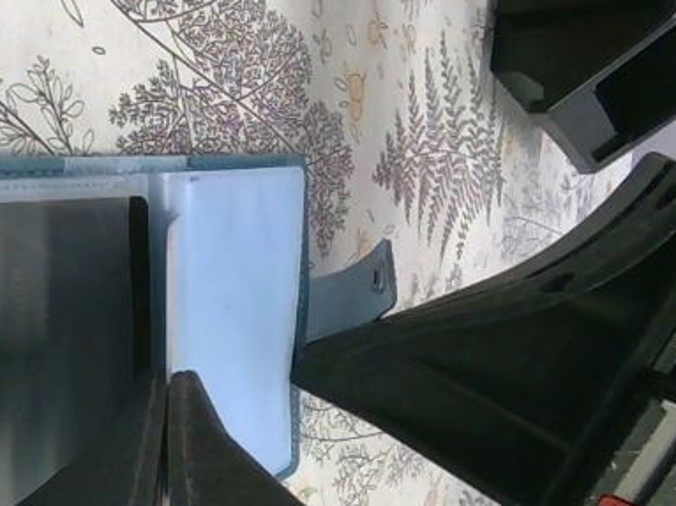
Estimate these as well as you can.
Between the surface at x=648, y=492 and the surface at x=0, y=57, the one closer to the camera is the surface at x=0, y=57.
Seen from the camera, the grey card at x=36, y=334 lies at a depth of 14cm.
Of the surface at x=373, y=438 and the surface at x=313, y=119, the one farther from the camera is the surface at x=373, y=438.
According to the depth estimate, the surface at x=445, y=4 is 34cm from the camera.
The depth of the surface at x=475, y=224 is 40cm.
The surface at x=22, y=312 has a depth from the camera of 14cm.
